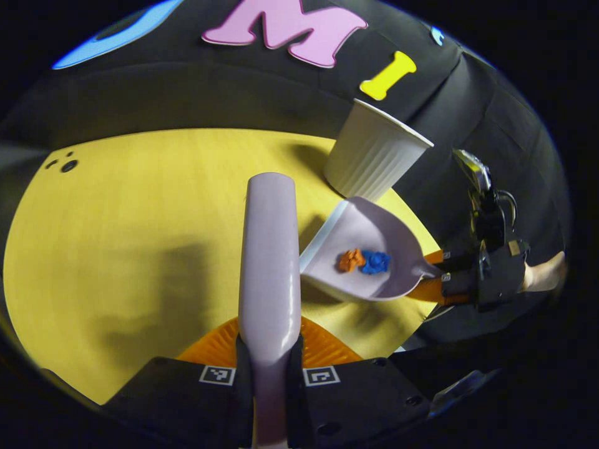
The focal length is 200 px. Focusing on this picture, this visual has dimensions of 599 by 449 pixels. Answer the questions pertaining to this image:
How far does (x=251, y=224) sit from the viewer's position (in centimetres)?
12.8

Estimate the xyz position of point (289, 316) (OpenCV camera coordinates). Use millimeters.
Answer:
(-4, 59, 102)

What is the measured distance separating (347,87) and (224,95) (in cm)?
33.9

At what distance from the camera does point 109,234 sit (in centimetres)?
16.8

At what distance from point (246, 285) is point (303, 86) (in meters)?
0.56

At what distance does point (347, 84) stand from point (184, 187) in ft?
1.72

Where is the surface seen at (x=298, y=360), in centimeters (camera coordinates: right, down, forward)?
(0.3, 7.8, 8.0)

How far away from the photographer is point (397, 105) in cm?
52.7

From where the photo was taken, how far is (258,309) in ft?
0.33

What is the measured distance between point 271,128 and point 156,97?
349 mm

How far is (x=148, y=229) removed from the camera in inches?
7.92

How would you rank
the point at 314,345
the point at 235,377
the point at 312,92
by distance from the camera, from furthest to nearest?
the point at 312,92 > the point at 314,345 > the point at 235,377

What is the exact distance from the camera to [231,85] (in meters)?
0.35

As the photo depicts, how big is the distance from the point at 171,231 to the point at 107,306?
141mm

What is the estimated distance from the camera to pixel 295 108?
488 millimetres

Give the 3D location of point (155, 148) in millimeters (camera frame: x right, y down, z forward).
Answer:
(-272, -174, 286)

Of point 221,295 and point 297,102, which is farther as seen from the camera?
point 297,102

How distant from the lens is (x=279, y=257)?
4.66 inches

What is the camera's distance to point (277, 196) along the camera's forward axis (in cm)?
14.1

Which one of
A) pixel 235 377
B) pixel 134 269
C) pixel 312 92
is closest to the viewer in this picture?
pixel 235 377

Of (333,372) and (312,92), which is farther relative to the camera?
(312,92)

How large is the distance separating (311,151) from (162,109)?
1.409ft
